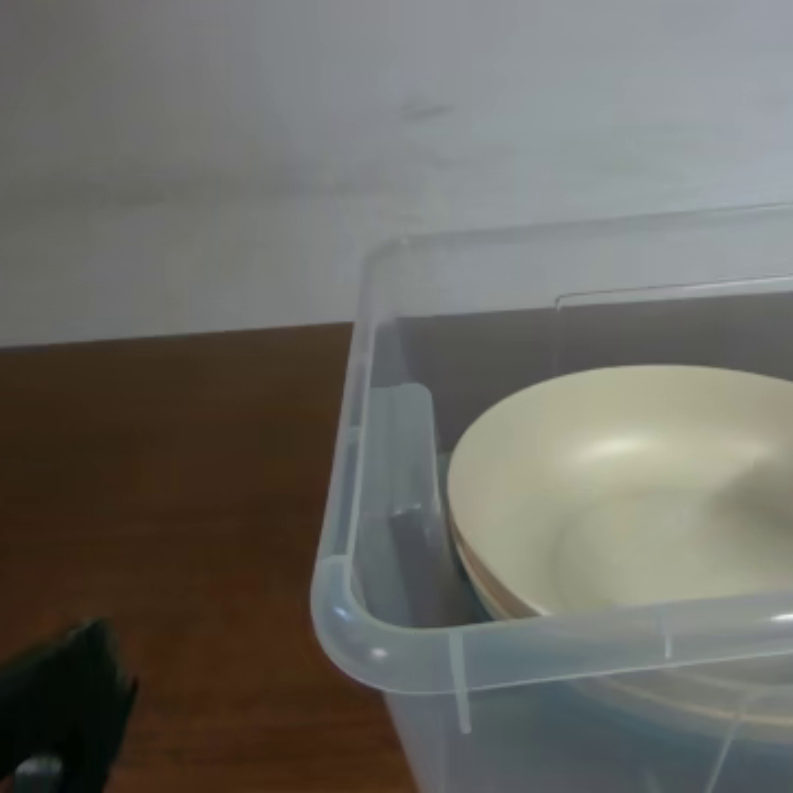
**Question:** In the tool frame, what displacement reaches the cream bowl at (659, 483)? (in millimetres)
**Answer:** Right by 89mm, down by 115mm, forward by 219mm.

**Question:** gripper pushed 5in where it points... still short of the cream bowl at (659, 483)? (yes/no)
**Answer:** Yes.

